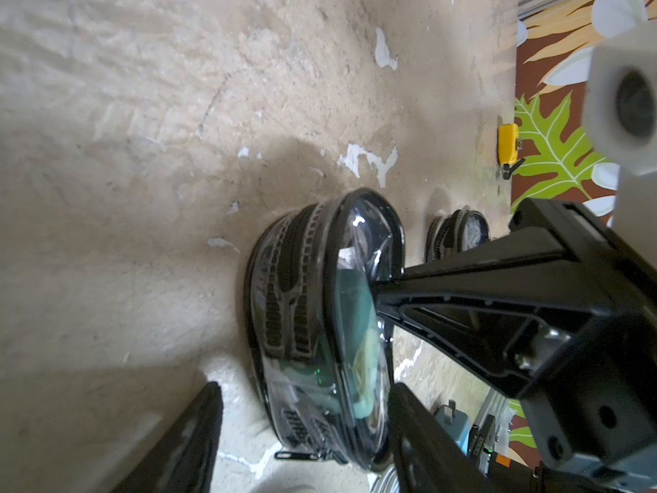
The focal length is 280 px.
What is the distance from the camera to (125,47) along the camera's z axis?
0.07 meters

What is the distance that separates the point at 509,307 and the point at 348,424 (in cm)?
7.5

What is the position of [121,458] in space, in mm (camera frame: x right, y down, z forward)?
(-59, 56, 74)

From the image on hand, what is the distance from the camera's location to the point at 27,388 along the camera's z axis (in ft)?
0.19

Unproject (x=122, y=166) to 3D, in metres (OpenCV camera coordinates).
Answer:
(-0.056, -0.020, 0.070)

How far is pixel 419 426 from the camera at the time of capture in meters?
0.08

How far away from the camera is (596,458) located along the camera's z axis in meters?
0.11

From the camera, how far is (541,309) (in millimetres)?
111

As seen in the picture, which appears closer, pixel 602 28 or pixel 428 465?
pixel 428 465

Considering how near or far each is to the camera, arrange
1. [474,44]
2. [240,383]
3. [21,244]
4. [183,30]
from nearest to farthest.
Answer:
[21,244] < [183,30] < [240,383] < [474,44]

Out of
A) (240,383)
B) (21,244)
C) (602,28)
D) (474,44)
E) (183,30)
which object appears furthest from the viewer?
(602,28)

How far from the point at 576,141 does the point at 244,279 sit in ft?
2.45

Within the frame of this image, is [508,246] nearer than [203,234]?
No

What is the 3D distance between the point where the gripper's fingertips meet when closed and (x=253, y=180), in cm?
7.6

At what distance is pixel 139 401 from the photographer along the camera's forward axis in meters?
0.08

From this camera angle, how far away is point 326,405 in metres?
0.09

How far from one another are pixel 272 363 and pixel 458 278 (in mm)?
84

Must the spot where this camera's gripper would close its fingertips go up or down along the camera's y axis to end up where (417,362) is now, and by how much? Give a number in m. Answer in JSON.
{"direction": "down", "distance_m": 0.043}

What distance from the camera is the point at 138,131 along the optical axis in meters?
0.07

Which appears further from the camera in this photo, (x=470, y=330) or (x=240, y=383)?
(x=470, y=330)

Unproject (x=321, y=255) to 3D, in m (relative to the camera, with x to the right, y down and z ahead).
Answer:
(-0.003, 0.003, 0.086)

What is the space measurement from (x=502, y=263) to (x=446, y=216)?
139 mm

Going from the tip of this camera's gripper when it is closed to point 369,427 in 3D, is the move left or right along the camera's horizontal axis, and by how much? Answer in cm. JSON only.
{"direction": "right", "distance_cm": 2.1}

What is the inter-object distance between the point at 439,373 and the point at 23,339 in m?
0.31

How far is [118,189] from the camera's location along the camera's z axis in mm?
70

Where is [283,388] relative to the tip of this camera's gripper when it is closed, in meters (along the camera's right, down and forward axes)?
(-0.008, -0.003, 0.000)

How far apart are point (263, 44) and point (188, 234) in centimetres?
7.5
